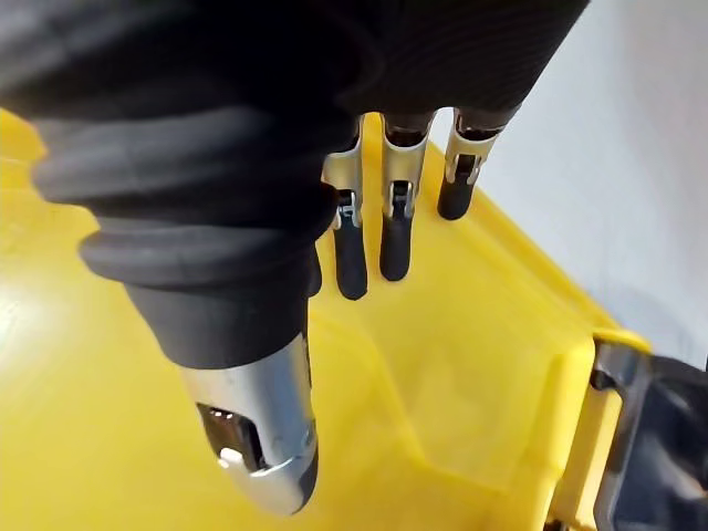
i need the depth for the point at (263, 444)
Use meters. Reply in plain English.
The point at (263, 444) has a depth from the camera of 0.067m.
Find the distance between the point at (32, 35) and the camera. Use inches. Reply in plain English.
The point at (32, 35) has a depth from the camera of 1.4in.
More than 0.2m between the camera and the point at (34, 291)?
Nope
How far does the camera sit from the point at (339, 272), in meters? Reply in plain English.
The distance between the lens and the point at (339, 272) is 0.164m.
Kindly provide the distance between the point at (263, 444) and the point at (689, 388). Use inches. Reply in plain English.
As the crow flies, the point at (263, 444) to the point at (689, 388) is 9.9in.
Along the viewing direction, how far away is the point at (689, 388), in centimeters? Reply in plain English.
In camera coordinates, the point at (689, 388) has a depth of 19.0cm.
